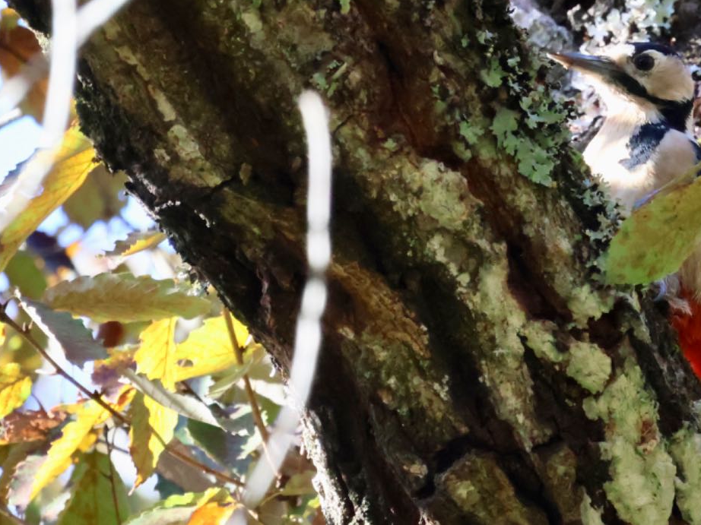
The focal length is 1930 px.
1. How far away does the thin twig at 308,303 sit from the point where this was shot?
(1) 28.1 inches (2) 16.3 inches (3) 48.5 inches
(1) 28.1 inches
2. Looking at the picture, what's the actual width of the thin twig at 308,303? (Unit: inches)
0.4 inches.
